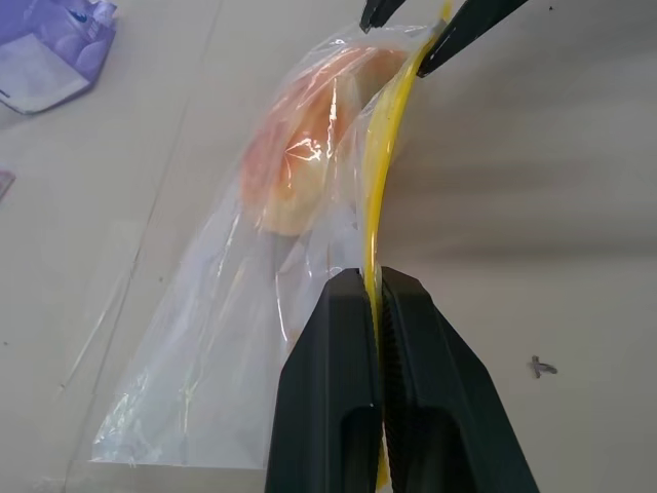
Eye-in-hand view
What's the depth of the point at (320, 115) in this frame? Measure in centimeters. ~17.1 centimeters
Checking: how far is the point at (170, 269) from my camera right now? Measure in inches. ~8.7 inches
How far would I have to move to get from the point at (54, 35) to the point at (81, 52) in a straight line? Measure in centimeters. ~2.3 centimeters
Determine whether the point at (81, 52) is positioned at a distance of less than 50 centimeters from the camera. yep
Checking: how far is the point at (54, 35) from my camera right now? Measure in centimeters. ~31.3 centimeters
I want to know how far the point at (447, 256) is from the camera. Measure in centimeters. ~16.0 centimeters
